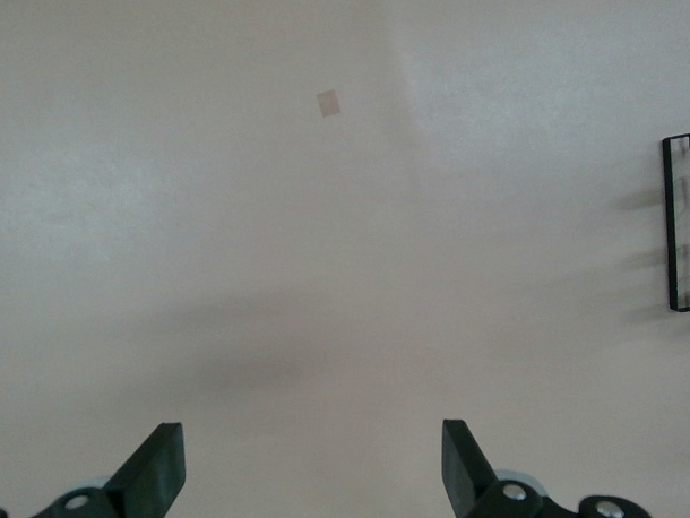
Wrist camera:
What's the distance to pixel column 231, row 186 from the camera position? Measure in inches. About 22.4 inches.
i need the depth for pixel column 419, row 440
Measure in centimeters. About 61.3 centimeters.
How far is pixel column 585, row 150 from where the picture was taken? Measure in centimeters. About 55.2 centimeters.
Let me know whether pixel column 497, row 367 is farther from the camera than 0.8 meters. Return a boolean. False
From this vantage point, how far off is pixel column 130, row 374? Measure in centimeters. About 61.1 centimeters.
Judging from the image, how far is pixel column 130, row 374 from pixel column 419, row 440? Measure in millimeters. About 417 millimeters.
